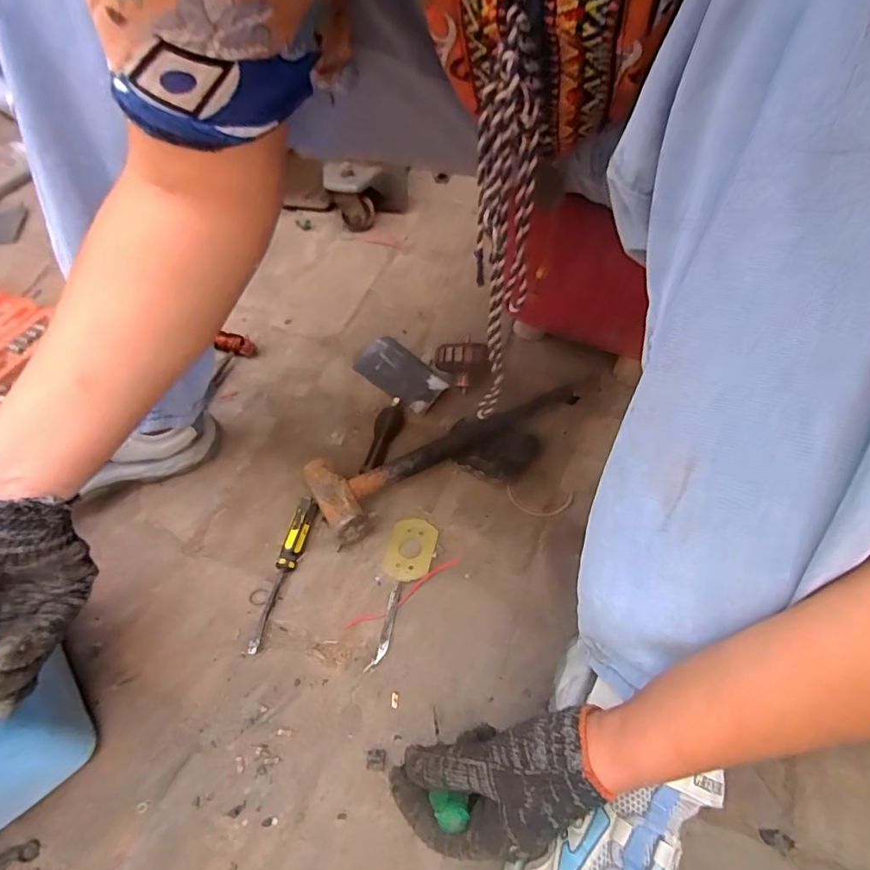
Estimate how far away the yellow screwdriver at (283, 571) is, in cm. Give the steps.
Edge pixels: (312, 498), (250, 655)
Actual size parallel to the image plane ≈ 17.1 cm
Size in the image = √((312 − 250)² + (655 − 498)²) = 169 px
Focal length ≈ 510 px
Depth = focal length × actual size ÷ size in the image = 510 × 17.1 ÷ 169 = 51.6 cm
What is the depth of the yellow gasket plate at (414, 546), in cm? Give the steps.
Edge pixels: (421, 518), (399, 582)
Actual size parallel to the image plane ≈ 7.1 cm
Size in the image = √((421 − 399)² + (582 − 518)²) = 68 px
Depth = focal length × actual size ÷ size in the image = 510 × 7.1 ÷ 68 = 53.2 cm
